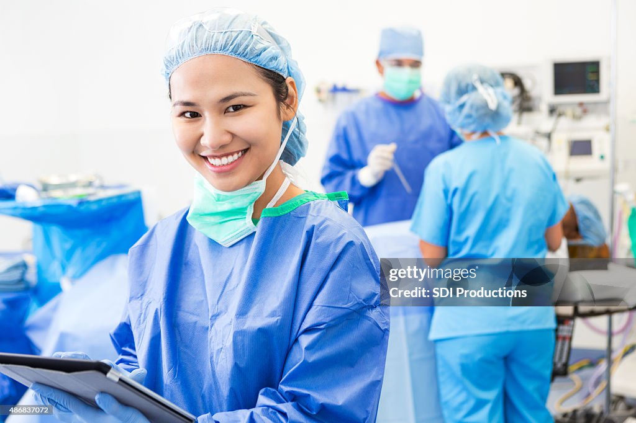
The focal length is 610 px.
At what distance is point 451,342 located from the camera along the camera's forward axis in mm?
1857

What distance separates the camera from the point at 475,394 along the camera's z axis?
183cm

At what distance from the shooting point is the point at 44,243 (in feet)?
7.41

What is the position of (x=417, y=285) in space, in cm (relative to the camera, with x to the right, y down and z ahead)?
(30, 23, 188)

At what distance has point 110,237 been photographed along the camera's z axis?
7.26 feet

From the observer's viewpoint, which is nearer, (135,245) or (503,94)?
(135,245)

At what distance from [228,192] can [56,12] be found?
323 centimetres

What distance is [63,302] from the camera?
2.08 m

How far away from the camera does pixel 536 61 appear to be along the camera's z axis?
334 centimetres

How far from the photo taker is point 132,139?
3.93 meters

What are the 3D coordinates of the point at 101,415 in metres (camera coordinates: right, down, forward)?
(-0.32, 0.31, 0.92)

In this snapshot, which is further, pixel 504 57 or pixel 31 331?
pixel 504 57

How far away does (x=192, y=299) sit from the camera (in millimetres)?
1055

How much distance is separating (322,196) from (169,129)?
9.74ft

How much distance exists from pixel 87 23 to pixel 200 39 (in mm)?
3144

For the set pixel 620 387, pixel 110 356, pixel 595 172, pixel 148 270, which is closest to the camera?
pixel 148 270

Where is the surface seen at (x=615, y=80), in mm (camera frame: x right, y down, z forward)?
(1172, -517, 2418)

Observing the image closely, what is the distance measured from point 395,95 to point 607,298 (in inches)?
43.0

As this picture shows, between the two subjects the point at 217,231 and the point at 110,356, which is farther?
the point at 110,356

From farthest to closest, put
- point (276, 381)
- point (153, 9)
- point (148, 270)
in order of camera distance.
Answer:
point (153, 9)
point (148, 270)
point (276, 381)

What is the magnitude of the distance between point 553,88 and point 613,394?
4.87 feet

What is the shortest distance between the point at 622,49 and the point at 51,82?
3.25 meters

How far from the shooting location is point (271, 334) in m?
0.92
